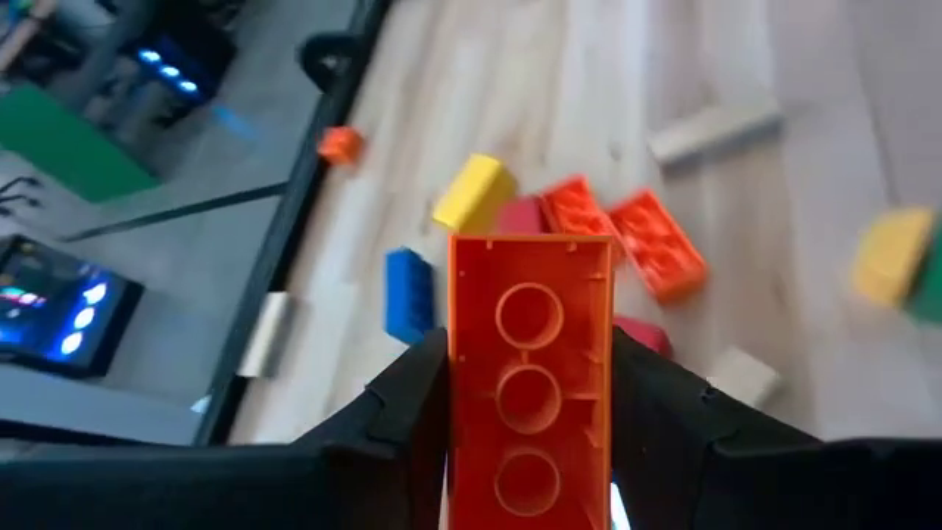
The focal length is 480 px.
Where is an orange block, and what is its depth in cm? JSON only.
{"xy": [527, 280], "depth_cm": 9.1}
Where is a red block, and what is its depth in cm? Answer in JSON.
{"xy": [521, 215], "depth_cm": 32.0}
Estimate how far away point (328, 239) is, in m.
0.452
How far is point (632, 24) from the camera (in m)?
0.398
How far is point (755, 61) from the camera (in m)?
0.326
